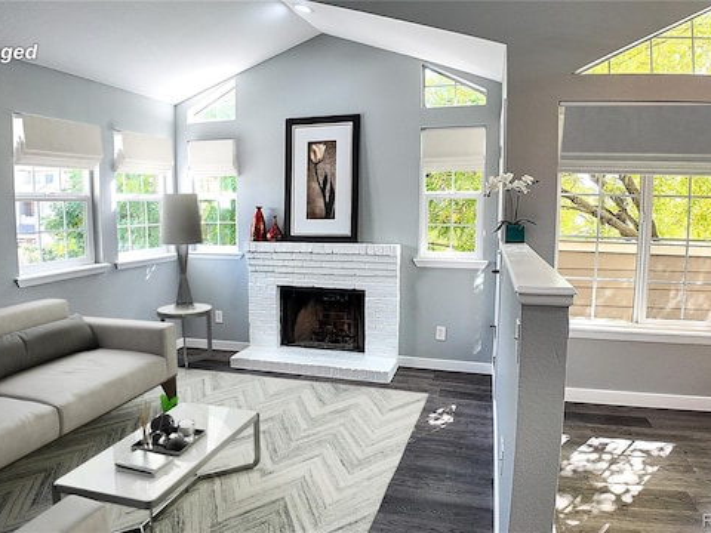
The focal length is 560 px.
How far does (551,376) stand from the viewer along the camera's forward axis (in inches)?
64.6

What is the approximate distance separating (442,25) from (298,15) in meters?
1.37

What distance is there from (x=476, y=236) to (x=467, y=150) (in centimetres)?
74

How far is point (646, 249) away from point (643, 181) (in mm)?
491

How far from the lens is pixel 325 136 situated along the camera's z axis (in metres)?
5.07

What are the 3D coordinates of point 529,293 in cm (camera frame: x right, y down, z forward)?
(49, 8, 160)

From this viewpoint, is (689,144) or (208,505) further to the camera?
(689,144)

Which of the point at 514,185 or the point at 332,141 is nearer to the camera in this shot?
the point at 514,185

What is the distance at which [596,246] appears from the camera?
4212 millimetres

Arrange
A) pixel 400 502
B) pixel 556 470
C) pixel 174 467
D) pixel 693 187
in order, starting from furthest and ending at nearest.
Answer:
pixel 693 187, pixel 400 502, pixel 174 467, pixel 556 470

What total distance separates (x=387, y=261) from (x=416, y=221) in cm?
45

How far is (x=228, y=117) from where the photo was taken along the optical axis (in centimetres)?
539

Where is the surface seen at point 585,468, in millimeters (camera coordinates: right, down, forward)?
(1279, 1127, 3183)

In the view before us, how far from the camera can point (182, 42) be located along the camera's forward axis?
4.22 meters

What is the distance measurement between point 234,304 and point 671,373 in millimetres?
3757

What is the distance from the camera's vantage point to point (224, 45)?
4.54 metres

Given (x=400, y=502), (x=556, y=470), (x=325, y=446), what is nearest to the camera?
(x=556, y=470)

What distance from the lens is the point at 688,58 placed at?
3967 millimetres

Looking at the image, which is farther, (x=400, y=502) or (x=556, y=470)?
(x=400, y=502)

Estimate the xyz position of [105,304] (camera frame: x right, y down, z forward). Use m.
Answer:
(-2.10, 0.32, 4.58)

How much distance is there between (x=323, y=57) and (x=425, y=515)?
3930mm

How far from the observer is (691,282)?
4.14m

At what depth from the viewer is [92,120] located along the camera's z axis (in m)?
4.34
